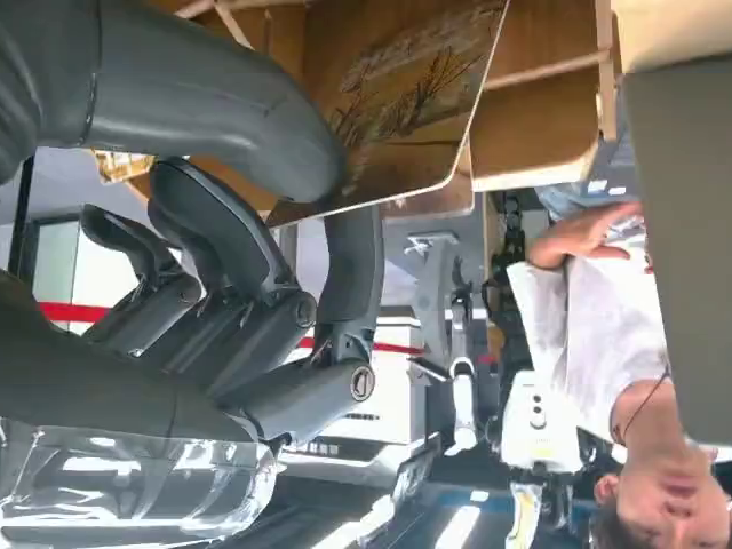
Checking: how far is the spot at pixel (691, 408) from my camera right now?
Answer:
238 millimetres.
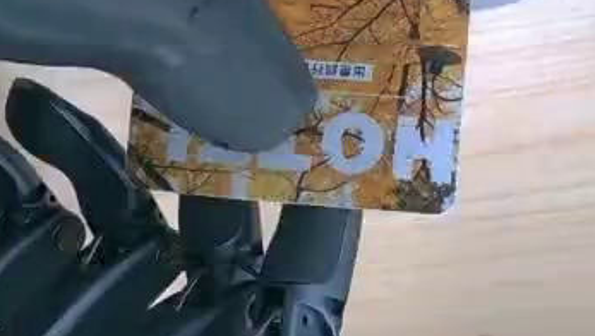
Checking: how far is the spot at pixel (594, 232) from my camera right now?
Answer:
261 millimetres.
